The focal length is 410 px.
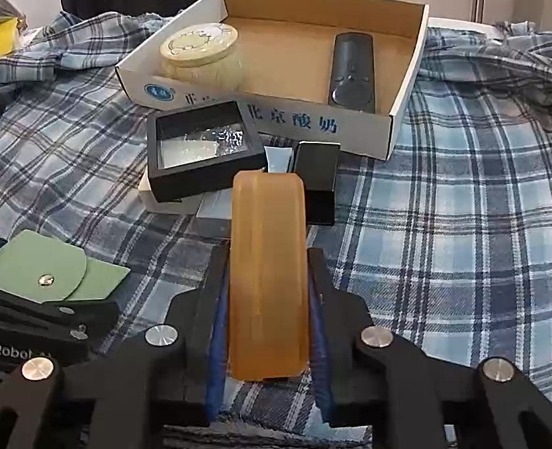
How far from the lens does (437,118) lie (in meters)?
0.295

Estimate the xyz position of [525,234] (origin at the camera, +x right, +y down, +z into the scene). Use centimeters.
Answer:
(15.2, 1.2, 21.6)

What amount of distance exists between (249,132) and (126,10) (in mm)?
1445

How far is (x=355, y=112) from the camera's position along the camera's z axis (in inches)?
9.76

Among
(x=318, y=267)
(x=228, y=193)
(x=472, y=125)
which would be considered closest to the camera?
(x=318, y=267)

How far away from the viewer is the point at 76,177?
29.0 centimetres

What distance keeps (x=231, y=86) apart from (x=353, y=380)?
0.299 meters

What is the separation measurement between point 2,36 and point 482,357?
26.91 inches

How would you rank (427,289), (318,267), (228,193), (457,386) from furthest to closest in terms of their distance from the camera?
(228,193) → (427,289) → (318,267) → (457,386)

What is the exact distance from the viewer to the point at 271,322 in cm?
10.7

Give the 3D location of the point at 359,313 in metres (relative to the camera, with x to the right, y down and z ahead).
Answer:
(0.019, 0.020, 0.089)

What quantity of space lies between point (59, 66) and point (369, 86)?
1.105 feet

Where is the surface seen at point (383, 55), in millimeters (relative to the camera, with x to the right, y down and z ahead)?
(103, -155, 349)

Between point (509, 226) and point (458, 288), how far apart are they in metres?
0.058

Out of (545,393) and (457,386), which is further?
(545,393)

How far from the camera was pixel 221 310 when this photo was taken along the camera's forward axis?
0.304ft

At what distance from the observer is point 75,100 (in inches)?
14.56

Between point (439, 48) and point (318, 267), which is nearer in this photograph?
point (318, 267)

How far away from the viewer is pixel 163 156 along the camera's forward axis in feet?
0.854

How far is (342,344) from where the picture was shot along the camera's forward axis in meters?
0.080

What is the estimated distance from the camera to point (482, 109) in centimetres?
29.6

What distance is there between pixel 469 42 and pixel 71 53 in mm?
436

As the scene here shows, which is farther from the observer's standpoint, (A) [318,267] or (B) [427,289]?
(B) [427,289]
